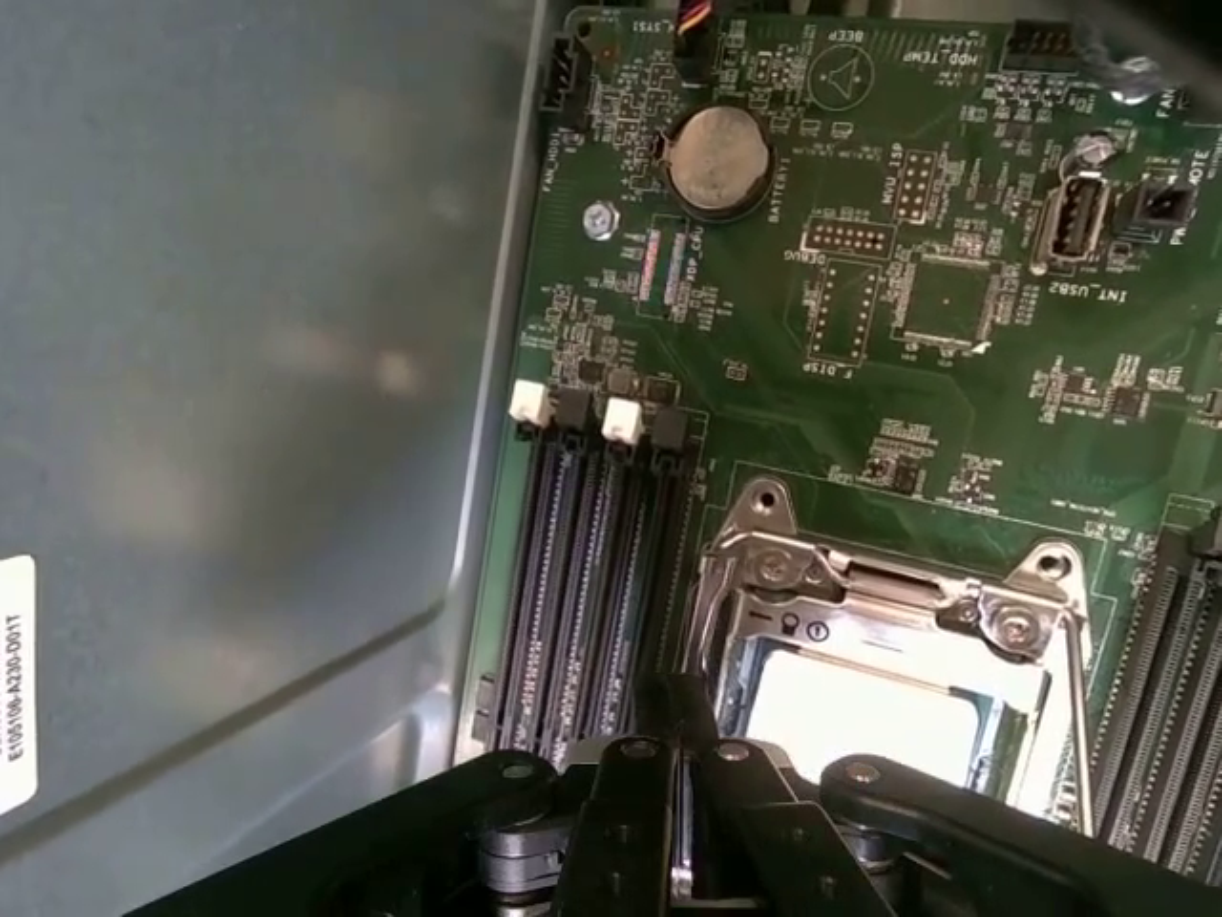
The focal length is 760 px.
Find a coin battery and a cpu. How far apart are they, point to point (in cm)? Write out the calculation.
Coin battery: pixel (716, 157), depth: about 14.8 cm
Cpu: pixel (869, 723), depth: about 14.9 cm
Gap across the image: about 11.6 cm
Depth gap = 14.9 - 14.8 = 0.1 cm
Straight-line distance = sqrt(gap across the image^2 + depth gap^2) = sqrt(11.6^2 + 0.1^2) = 11.6 cm
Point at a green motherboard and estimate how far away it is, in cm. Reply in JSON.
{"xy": [955, 402], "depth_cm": 14.5}
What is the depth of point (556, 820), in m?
0.108
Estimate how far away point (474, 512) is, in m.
0.174
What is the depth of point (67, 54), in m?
0.073
